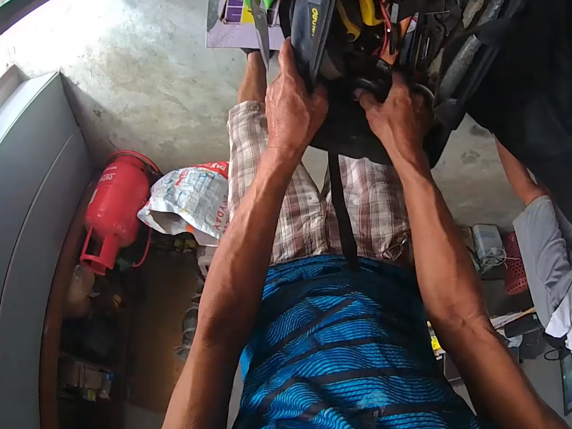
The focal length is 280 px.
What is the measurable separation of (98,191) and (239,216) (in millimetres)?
1139

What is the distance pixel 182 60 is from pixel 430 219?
3.371 ft

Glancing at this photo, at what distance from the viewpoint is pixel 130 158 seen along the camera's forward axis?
1.257m

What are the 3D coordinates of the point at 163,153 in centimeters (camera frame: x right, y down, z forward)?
(-61.6, -29.3, 128.9)

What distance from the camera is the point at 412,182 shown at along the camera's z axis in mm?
314

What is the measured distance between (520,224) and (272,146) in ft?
3.185

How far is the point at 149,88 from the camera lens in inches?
39.31

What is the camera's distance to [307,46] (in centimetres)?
32.9

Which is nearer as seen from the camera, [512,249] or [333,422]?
[333,422]

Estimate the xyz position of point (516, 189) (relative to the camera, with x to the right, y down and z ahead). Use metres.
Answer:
(0.842, -0.100, 0.791)

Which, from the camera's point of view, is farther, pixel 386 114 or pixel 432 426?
pixel 386 114

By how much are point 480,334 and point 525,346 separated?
2.555 m

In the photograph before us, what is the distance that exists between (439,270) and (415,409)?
0.600 ft

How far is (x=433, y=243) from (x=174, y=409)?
0.340 metres

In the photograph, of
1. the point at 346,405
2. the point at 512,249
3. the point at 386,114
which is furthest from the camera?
the point at 512,249

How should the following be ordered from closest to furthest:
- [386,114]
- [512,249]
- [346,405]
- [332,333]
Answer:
[346,405], [332,333], [386,114], [512,249]

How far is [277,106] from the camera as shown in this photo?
33.2 cm

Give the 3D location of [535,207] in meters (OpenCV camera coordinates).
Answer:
(0.863, -0.031, 0.706)

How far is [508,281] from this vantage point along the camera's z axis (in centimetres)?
177.5

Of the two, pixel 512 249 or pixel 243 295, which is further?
pixel 512 249

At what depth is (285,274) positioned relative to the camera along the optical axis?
0.419 m

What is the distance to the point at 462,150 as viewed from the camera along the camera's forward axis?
1170mm

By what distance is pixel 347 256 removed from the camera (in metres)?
0.392
